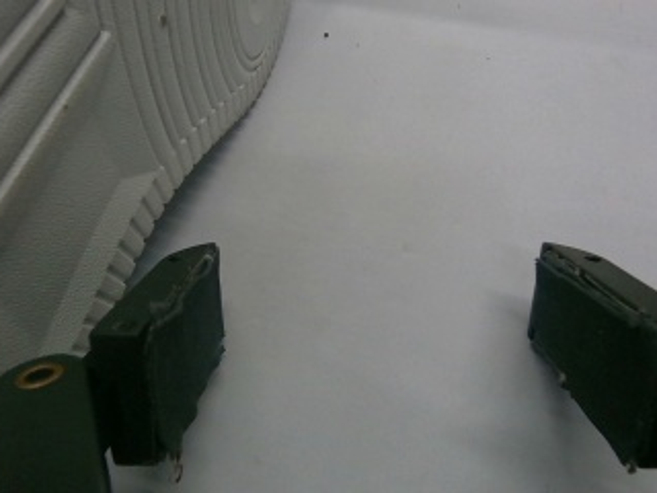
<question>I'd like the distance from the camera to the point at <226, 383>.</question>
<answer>Roughly 101mm.</answer>
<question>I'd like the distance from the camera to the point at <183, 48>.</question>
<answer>Roughly 100mm.</answer>
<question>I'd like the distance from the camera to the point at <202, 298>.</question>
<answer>Roughly 79mm.</answer>
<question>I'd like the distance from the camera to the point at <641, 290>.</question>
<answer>Roughly 69mm.</answer>
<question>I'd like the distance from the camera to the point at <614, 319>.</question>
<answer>Roughly 67mm.</answer>
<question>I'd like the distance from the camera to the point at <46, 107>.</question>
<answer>Roughly 68mm.</answer>
